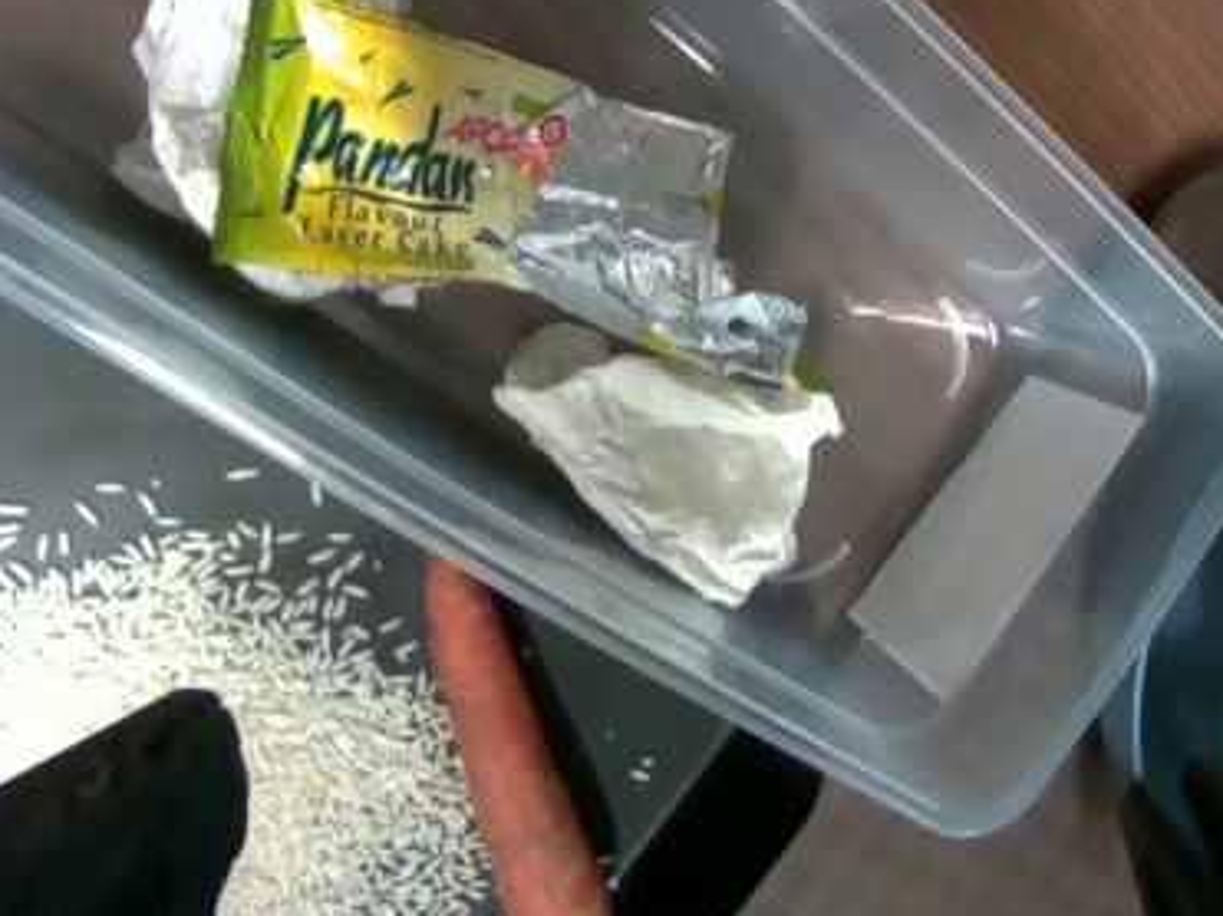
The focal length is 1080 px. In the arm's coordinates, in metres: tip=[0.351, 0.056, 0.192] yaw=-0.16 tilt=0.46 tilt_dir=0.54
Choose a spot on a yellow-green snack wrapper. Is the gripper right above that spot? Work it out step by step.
Yellow-green snack wrapper: at (393, 130)
Going straight down, the gripper lands at: (461, 376)
Offset right in the picture ≈ -0.016 m
Offset up in the picture ≈ 0.059 m
Picture right, in the arm's axes = (cos(yaw), sin(yaw)) = (cos(-0.16), sin(-0.16)) = (0.987, -0.159)
Picture up, in the arm's axes = (-sin(yaw), cos(yaw)) = (0.159, 0.987)
Move = offset right × picture right + offset up × picture up = -0.016 × (0.987, -0.159) + 0.059 × (0.159, 0.987) = (-0.006, 0.061) m
Goal = tip + move = (0.351, 0.056) + (-0.006, 0.061) = (0.345, 0.117) m
Distance to move = √((-0.006)² + 0.061²) = 0.061 m
Lined up (within 0.02 m)? 0.061 ≥ 0.02, so no
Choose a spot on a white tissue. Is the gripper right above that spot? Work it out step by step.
White tissue: at (680, 446)
Going straight down, the gripper lands at: (461, 376)
Offset right in the picture ≈ 0.049 m
Offset up in the picture ≈ -0.014 m
Picture right, in the arm's axes = (cos(yaw), sin(yaw)) = (cos(-0.16), sin(-0.16)) = (0.987, -0.159)
Picture up, in the arm's axes = (-sin(yaw), cos(yaw)) = (0.159, 0.987)
Move = offset right × picture right + offset up × picture up = 0.049 × (0.987, -0.159) + (-0.014) × (0.159, 0.987) = (0.046, -0.022) m
Goal = tip + move = (0.351, 0.056) + (0.046, -0.022) = (0.397, 0.034) m
Distance to move = √(0.046² + (-0.022)²) = 0.051 m
Lined up (within 0.02 m)? 0.051 ≥ 0.02, so no
